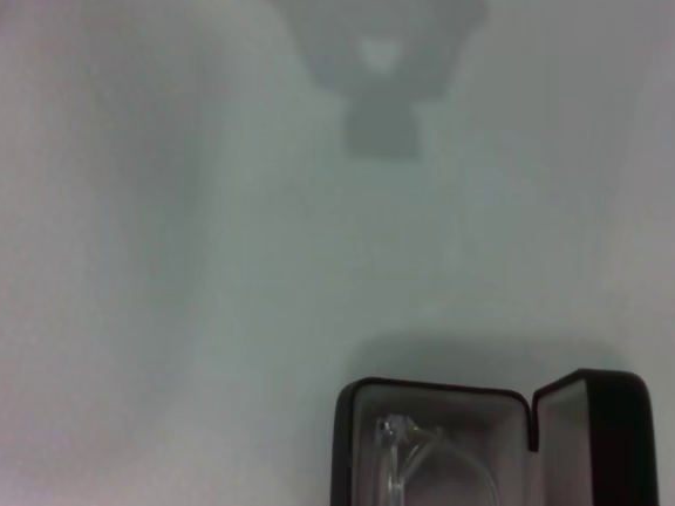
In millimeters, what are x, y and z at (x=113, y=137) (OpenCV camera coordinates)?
(-77, -40, 246)

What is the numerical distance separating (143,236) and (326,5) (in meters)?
0.112

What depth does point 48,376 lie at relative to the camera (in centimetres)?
22.6

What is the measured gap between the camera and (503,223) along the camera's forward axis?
26.2cm

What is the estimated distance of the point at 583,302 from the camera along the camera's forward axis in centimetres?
26.1

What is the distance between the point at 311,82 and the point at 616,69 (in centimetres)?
12.4

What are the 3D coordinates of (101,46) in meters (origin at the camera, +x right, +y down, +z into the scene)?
(-0.083, -0.073, 0.253)

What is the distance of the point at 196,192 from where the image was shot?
0.245 metres

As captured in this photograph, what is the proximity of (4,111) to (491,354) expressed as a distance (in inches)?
7.35

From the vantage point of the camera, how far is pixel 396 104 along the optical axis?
26.6cm

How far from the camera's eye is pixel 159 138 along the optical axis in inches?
9.76

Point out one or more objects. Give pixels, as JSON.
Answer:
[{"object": "clear glasses", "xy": [402, 455]}, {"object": "case", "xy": [346, 449]}]

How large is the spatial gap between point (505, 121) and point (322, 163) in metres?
0.073

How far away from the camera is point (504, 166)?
0.266 metres

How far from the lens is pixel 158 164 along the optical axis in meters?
0.246
